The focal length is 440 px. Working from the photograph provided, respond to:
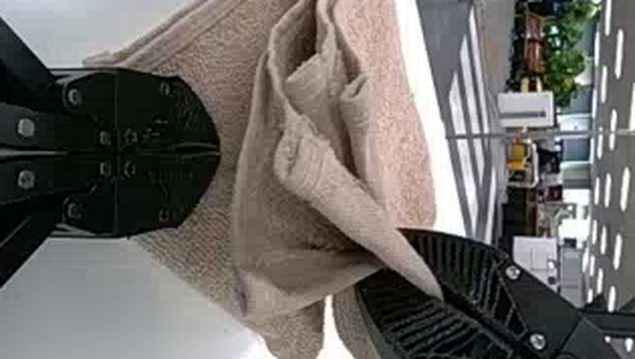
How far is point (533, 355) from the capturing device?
15.5 centimetres

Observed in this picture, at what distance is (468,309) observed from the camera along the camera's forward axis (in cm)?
16.9

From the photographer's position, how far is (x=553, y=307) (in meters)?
0.165

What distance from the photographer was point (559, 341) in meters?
0.156

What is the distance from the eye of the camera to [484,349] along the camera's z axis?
159 mm

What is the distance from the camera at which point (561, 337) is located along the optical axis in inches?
6.20

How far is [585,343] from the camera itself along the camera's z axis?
0.157 m

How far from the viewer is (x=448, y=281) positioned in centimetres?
17.4

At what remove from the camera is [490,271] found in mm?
173
